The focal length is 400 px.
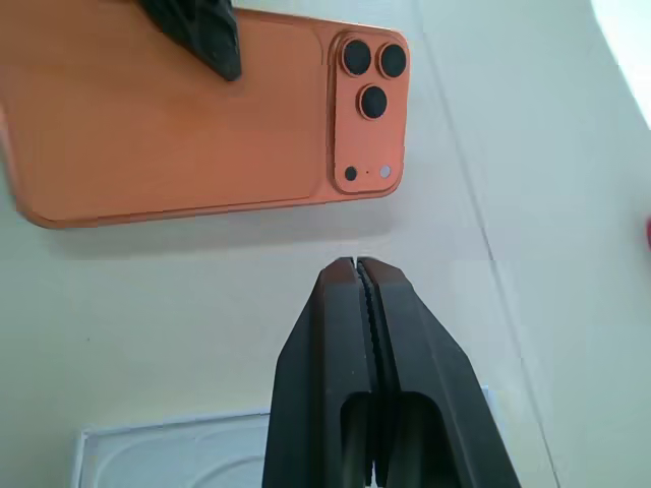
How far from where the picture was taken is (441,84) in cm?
33.0

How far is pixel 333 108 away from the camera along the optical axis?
185 mm

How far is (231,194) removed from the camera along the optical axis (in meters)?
0.172

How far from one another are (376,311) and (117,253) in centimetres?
13.6

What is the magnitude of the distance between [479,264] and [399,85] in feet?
0.450

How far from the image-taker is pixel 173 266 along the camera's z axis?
6.92 inches

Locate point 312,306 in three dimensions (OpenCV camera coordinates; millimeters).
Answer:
(-1, 11, 74)

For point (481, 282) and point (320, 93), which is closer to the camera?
point (320, 93)

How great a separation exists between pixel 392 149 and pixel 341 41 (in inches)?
2.28

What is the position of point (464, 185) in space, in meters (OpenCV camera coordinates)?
(0.107, -0.043, 0.296)

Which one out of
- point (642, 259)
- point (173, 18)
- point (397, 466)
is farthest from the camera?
point (642, 259)

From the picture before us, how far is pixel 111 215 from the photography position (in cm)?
15.1

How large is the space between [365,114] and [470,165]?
0.151 meters

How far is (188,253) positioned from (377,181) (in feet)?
0.327

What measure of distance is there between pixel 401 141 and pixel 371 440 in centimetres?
17.1

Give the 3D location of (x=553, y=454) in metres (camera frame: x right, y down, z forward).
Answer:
(0.139, 0.126, 0.236)

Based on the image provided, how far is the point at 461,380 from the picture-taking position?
6.2cm

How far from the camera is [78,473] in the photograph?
0.439ft

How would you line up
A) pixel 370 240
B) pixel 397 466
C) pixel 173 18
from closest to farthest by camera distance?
pixel 397 466, pixel 173 18, pixel 370 240

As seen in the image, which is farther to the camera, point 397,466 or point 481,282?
point 481,282

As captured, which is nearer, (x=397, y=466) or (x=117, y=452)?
(x=397, y=466)

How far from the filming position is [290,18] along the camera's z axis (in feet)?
0.544

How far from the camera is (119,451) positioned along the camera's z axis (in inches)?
5.54
